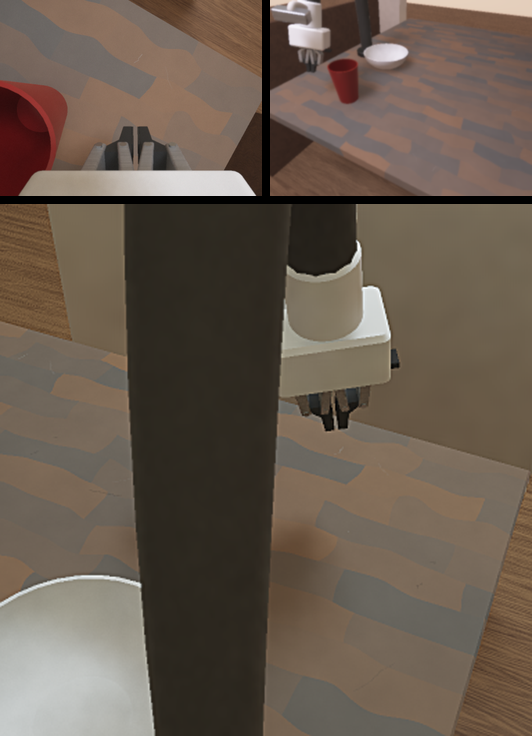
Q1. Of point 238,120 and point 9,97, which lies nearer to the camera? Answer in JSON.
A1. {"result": "point 9,97"}

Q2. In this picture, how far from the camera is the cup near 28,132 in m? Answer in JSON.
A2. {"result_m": 0.215}

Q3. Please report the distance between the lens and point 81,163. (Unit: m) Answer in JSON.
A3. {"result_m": 0.240}

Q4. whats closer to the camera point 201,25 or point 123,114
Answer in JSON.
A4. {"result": "point 123,114"}

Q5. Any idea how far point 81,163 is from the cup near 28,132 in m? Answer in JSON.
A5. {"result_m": 0.071}

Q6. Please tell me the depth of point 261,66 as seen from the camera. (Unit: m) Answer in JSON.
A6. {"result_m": 0.925}

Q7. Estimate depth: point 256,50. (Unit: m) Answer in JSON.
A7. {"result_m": 0.910}

